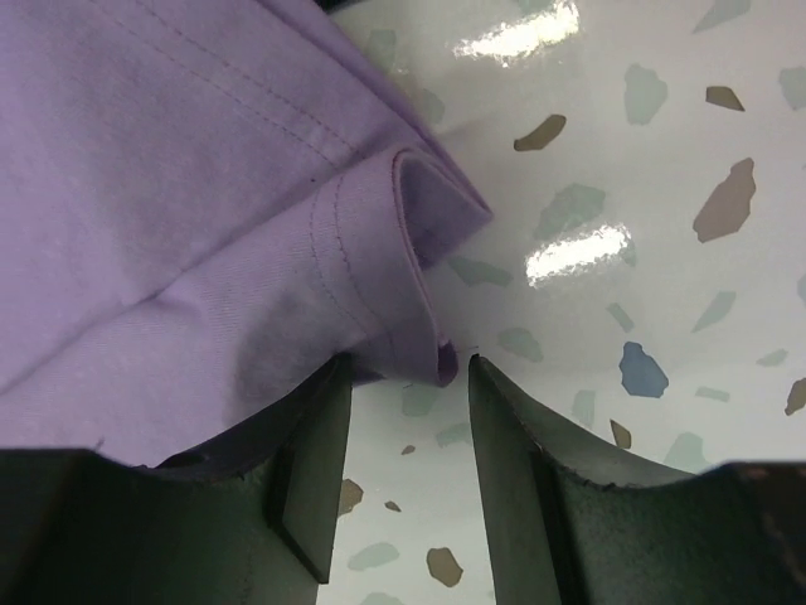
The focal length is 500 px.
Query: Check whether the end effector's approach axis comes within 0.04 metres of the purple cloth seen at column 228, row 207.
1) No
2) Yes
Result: 1
